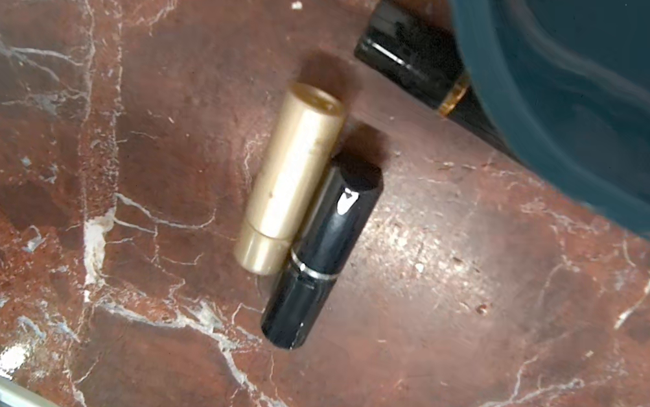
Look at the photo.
distance camera the spot at pixel (159, 207)
[centimeters] -> roughly 18.2 centimetres
Estimate the extra distance from the camera to the spot at pixel (41, 302) compared with the spot at pixel (196, 45). [centimeters] -> roughly 6.9 centimetres
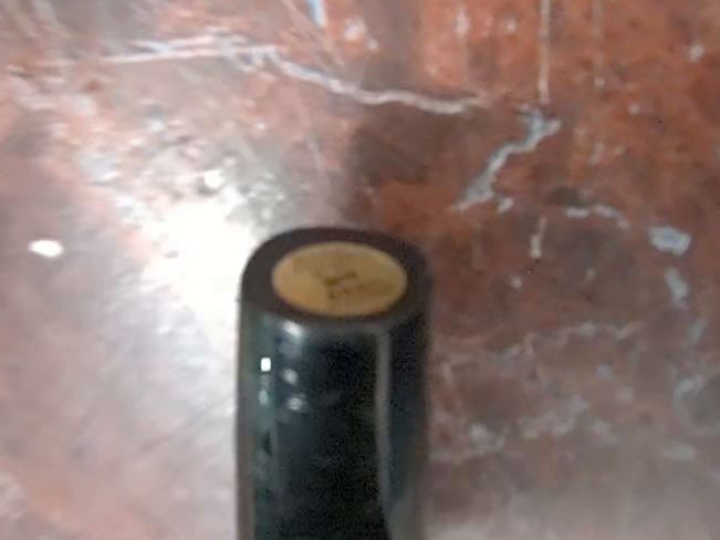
distance camera the spot at pixel (65, 211)
[centimeters] -> roughly 9.5 centimetres
Estimate the extra distance from the camera to the spot at pixel (58, 239) compared with the spot at pixel (295, 335). [centimeters] -> roughly 3.1 centimetres
